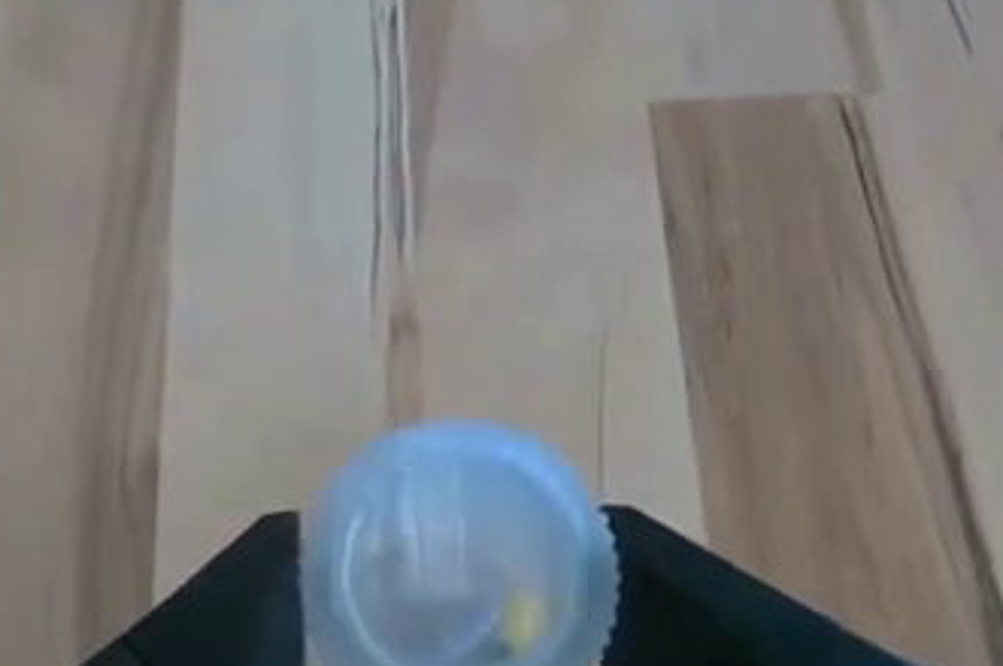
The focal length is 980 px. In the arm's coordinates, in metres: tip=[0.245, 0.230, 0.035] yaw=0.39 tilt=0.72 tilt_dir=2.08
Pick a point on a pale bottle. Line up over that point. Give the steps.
Pale bottle: pixel (456, 588)
Going straight down, the gripper lands at: (459, 551)
Error right in the image ≈ 0.000 m
Error up in the image ≈ -0.006 m
Image right, in the arm's axes = (cos(yaw), sin(yaw)) = (cos(0.39), sin(0.39)) = (0.925, 0.380)
Image up, in the arm's axes = (-sin(yaw), cos(yaw)) = (-0.380, 0.925)
Move = error right · image right + error up · image up = 0.000 · (0.925, 0.380) + (-0.006) · (-0.380, 0.925) = (0.002, -0.006) m
Goal = tip + move = (0.245, 0.230) + (0.002, -0.006) = (0.247, 0.224) m
Distance to move = √(0.002² + (-0.006)²) = 0.006 m
Lined up before moving (within 0.02 m)? 0.006 < 0.02, so yes
